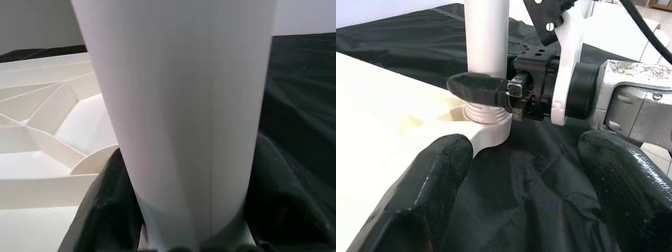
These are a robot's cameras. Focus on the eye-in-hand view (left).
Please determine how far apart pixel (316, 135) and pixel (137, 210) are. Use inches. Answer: 9.0 inches
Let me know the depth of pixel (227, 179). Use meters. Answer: 0.054 meters
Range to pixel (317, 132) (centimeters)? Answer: 22.4 centimeters
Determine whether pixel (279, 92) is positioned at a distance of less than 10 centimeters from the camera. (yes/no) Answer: No
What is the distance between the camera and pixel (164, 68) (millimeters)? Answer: 49 millimeters
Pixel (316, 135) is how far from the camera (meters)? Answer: 0.220 meters
